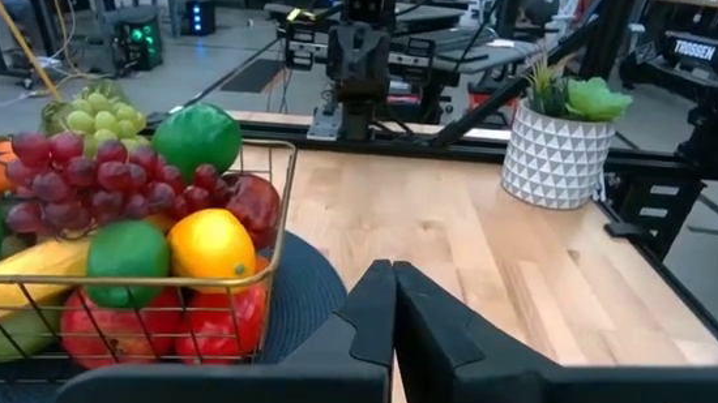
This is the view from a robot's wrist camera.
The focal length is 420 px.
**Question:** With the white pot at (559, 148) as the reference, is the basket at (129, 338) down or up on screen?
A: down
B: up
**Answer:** A

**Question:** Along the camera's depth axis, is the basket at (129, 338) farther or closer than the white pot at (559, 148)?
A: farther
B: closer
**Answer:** B

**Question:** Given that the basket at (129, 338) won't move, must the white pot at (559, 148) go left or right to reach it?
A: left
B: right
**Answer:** A

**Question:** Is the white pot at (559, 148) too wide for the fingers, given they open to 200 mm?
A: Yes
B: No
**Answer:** B

